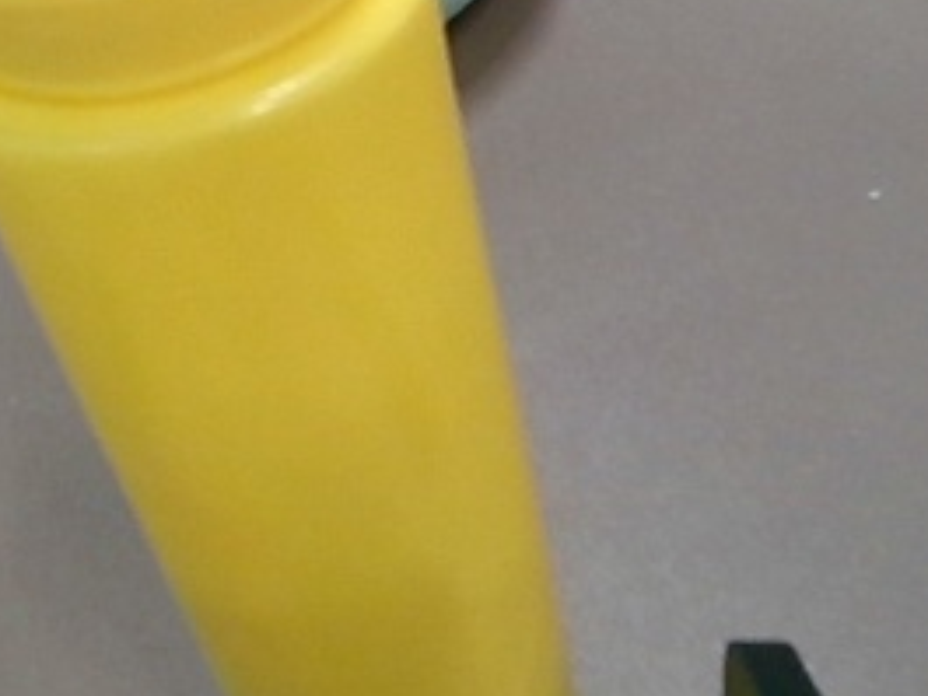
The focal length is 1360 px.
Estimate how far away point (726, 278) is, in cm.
27.3
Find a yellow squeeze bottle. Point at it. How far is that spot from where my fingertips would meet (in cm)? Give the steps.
Where the fingertips would meet: at (339, 669), depth ≈ 16.4 cm
Yellow squeeze bottle: at (197, 120), depth ≈ 10.6 cm
Forward = object depth − fingertip depth = 10.6 − 16.4 = -5.8 cm
Right of the fingertips ≈ -0.7 cm
Down from the fingertips ≈ -6.4 cm
Distance = √(forward² + right² + down²) = √((-5.8)² + (-0.7)² + (-6.4)²) = 8.7 cm
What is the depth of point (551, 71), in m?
0.341
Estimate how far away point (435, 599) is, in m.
0.148
